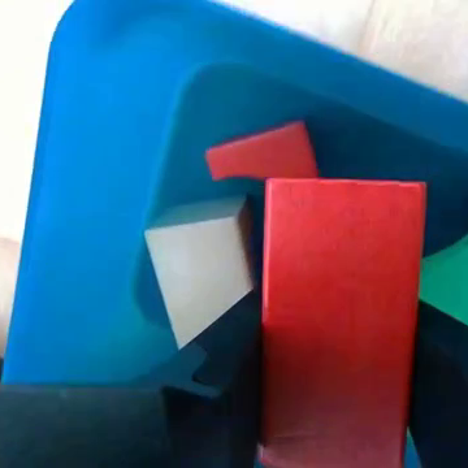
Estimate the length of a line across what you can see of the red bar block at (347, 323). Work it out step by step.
Physical span: about 2.9 cm
Edges: (262, 321), (415, 326)
Apparent span = sqrt((415 - 262)^2 + (326 - 321)^2) = 153 px
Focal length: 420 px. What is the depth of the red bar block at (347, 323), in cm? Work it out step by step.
Depth = focal length * physical span / apparent span = 420 * 2.9 / 153 = 8.0 cm
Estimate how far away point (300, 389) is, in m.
0.082
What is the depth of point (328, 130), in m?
0.146
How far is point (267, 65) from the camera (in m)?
0.139
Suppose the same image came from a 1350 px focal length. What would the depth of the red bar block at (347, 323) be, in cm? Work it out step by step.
Depth = focal length * physical span / apparent span = 1350 * 2.9 / 153 = 25.6 cm
